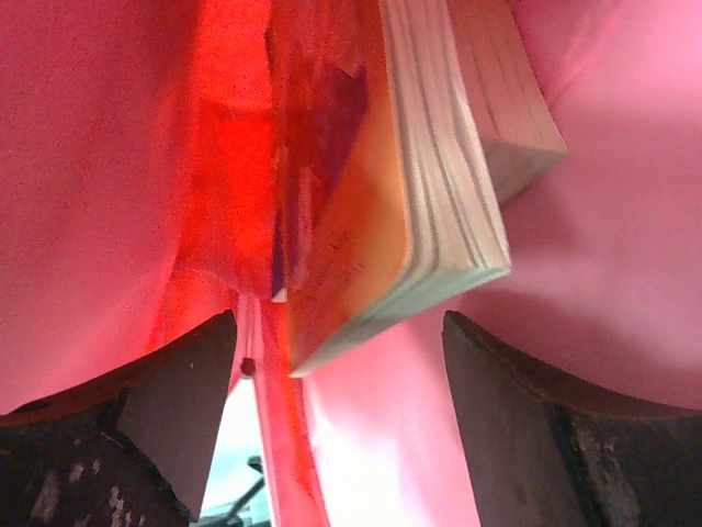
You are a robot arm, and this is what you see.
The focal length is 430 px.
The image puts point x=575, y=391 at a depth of 7.7 centimetres.
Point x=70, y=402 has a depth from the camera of 7.5 centimetres.
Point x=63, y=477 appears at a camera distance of 6.0 centimetres.
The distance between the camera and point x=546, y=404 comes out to 6.8 centimetres.
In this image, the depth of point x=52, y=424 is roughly 5.9 centimetres.
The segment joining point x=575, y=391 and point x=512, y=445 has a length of 1.5 centimetres.
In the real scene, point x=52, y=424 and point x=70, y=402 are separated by 1.8 centimetres, point to point.
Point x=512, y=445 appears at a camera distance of 7.8 centimetres.
